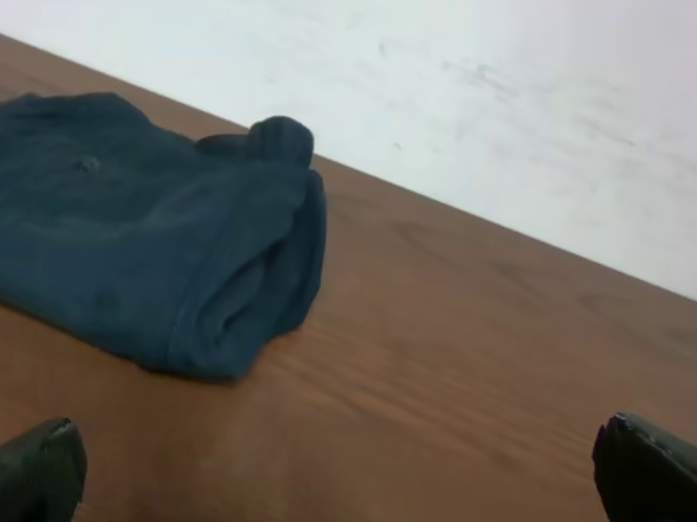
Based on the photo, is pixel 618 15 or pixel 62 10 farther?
pixel 62 10

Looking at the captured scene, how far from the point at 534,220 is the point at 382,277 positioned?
25.5 cm

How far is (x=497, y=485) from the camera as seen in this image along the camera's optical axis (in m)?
0.321

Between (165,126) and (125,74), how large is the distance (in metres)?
0.103

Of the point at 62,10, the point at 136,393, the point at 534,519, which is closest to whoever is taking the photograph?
the point at 136,393

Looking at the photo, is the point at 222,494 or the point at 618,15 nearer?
the point at 222,494

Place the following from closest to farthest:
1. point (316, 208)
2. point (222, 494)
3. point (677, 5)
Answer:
1. point (222, 494)
2. point (316, 208)
3. point (677, 5)

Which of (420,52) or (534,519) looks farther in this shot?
(420,52)

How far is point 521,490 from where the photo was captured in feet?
1.065

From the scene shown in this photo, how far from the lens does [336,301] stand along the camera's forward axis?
41.0 cm

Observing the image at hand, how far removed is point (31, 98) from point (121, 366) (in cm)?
26.5

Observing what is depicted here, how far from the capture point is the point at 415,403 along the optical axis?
352 mm

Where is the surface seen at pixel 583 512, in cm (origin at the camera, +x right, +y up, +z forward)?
(14.1, -15.1, 32.8)

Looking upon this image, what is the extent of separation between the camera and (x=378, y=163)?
0.606 m

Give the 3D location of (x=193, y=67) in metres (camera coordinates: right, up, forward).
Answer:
(-0.164, 0.205, 0.573)

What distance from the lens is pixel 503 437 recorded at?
0.356 meters

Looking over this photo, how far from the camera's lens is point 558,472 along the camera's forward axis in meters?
0.348

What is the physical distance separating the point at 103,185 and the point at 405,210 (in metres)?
0.309

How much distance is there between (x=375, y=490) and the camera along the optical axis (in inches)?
11.39

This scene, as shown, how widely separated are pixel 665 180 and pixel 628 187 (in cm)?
3.8

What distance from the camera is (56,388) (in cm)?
27.0

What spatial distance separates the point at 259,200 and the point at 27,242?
13.8cm

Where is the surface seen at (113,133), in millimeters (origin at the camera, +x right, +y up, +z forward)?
(-187, 101, 428)
